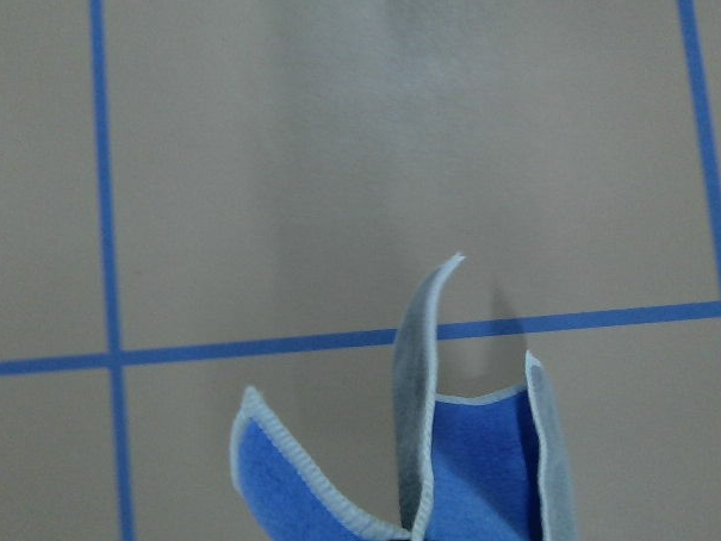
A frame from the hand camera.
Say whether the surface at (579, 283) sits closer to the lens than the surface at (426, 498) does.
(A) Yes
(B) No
B
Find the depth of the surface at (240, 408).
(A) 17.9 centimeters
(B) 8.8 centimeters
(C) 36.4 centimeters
C
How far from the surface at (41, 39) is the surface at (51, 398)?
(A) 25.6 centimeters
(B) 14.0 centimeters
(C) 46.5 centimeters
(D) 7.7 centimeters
A
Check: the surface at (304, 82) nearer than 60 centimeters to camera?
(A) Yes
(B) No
A
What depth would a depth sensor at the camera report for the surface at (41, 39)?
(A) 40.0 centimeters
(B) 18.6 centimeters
A
